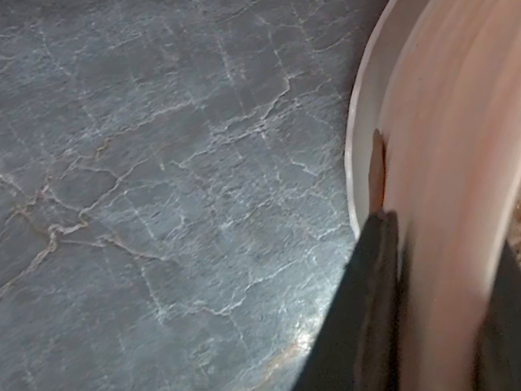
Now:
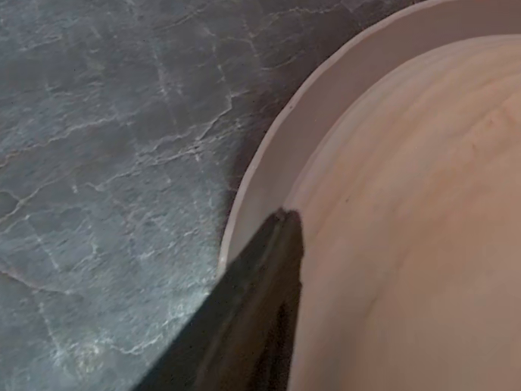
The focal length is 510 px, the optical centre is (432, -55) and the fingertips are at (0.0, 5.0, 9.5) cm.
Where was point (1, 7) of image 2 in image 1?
[92, 12]
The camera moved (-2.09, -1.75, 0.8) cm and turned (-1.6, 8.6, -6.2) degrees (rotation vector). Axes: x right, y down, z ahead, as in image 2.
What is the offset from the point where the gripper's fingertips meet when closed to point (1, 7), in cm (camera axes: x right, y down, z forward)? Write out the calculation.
In image 1: (92, 12)
Lens distortion: small
Corrected for the turn = (92, 12) rotated by (1.6, -8.6, 6.2) degrees = (-36, -41)
Shift in y = -41 - 7 = -48 px
Pixels from centre = -41 - (-55) = 14 px
Depth = (focal length · move down - pixels from centre · move ahead) / shift = (510 · (-1.75) - 14 · 0.8) / (-48) = (-892.5 - 11.2) / (-48) = -903.7 / (-48) = 18.8 cm
Right of the camera ≈ -15.9 cm
Down from the camera ≈ 2.1 cm
Offset = (right, down, depth) - fingertips = (-15.9, 2.1, 18.8) - (0.0, 5.0, 9.5) = (-15.9, -2.9, 9.3) cm
Between the fingers? no
